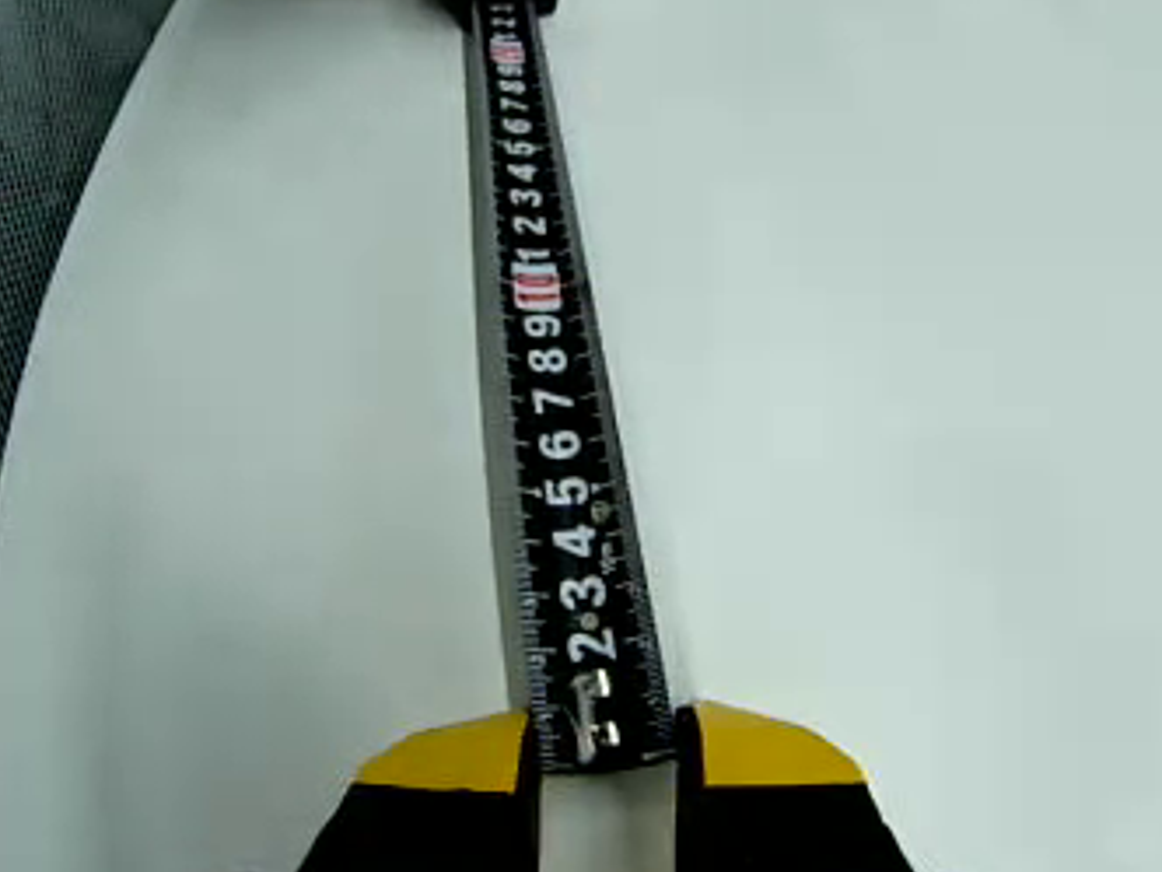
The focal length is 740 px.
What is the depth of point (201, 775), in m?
0.12
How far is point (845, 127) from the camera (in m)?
0.20
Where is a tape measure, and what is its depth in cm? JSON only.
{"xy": [596, 695], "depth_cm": 11.6}
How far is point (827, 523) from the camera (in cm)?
14.4
